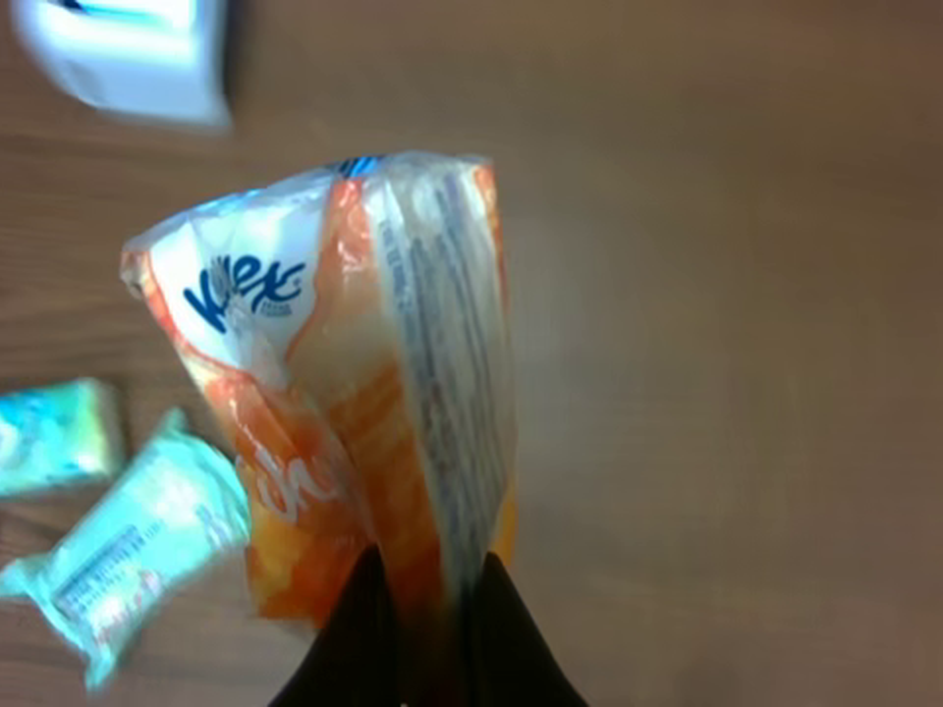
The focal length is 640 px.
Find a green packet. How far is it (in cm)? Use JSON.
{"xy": [169, 519], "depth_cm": 32.8}
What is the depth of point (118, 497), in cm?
32.5
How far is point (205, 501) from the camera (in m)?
0.331
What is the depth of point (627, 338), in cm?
36.9
